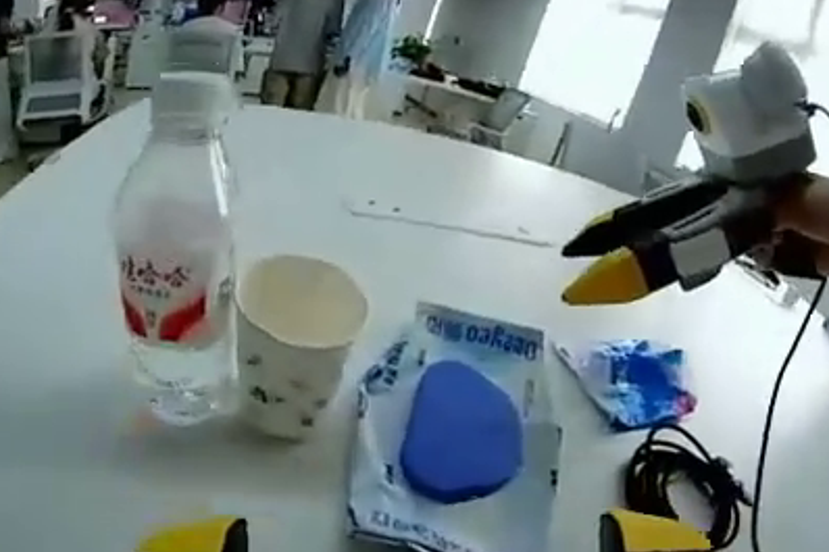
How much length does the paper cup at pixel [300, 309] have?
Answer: approx. 9.3 cm
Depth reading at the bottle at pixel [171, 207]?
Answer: approx. 14.1 cm
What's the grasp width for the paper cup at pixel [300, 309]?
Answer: approx. 5.0 cm
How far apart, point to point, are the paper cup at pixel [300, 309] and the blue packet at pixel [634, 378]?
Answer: approx. 29.6 cm
